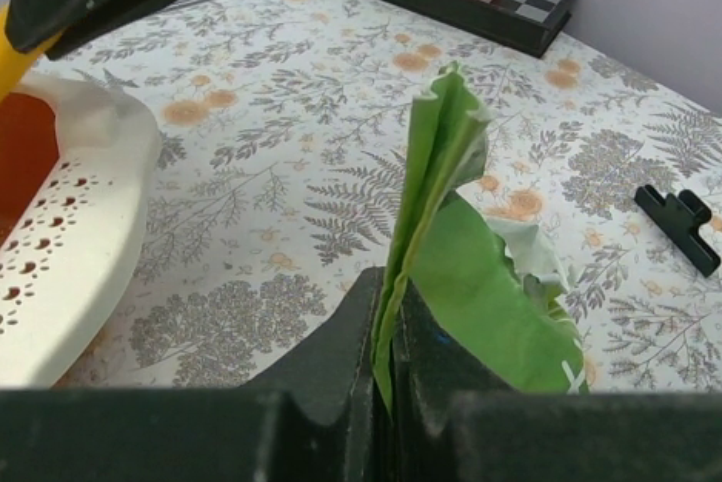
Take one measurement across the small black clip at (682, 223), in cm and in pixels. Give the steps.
Actual size ≈ 4.1 cm
Endpoints: (669, 236), (704, 204)
Apparent size = √((704 - 669)² + (236 - 204)²) = 47 px
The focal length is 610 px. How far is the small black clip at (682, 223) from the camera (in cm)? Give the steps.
Depth = focal length · actual size / apparent size = 610 · 4.1 / 47 = 53.2 cm
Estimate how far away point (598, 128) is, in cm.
65.5
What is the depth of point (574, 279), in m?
0.487
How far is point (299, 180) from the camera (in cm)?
52.2
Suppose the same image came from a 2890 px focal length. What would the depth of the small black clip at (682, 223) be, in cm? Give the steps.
Depth = focal length · actual size / apparent size = 2890 · 4.1 / 47 = 252.1 cm
